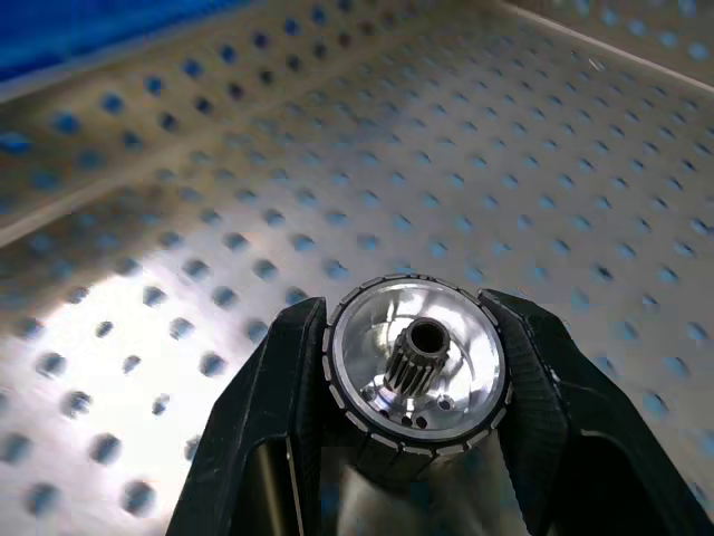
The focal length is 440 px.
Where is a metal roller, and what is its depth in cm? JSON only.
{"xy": [415, 375], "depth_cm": 8.3}
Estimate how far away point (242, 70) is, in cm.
17.3
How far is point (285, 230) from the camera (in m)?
0.140
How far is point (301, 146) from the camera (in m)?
0.164
